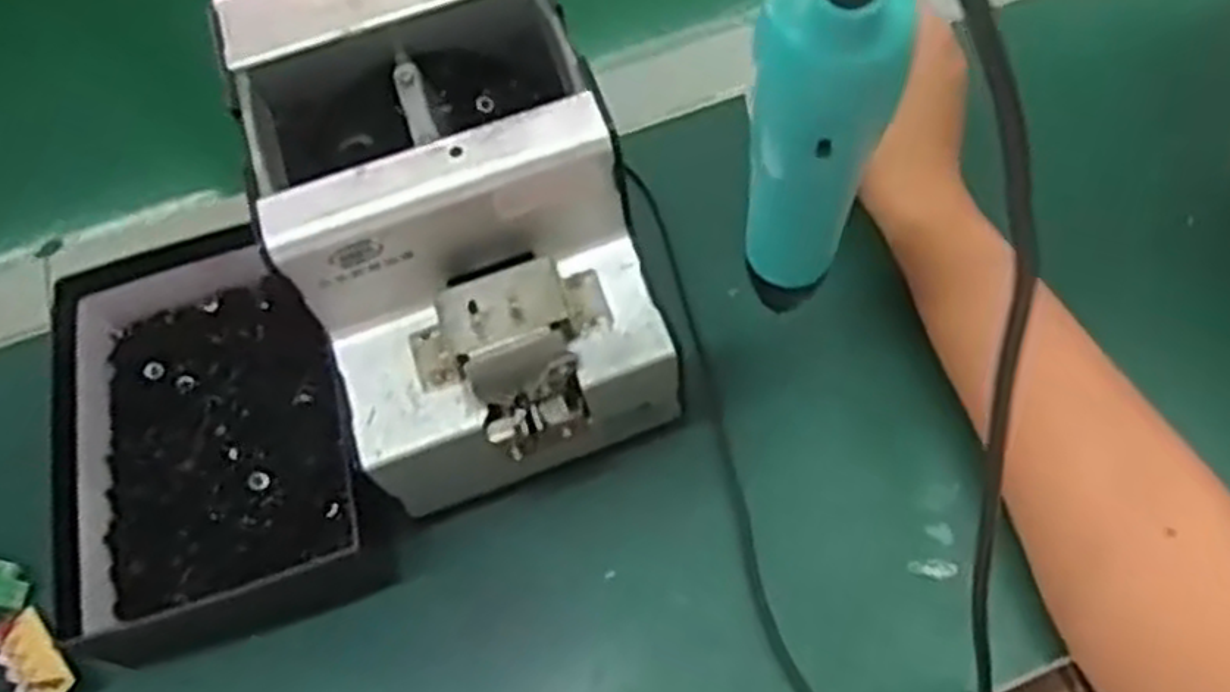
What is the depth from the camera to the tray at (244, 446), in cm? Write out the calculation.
Edge pixels: (225, 231), (225, 642)
Real size across the view ≈ 17.5 cm
Size in pixels = 642 - 231 = 411 px
Focal length ≈ 1040 px
Distance = focal length × real size / size in pixels = 1040 × 17.5 / 411 = 44.3 cm
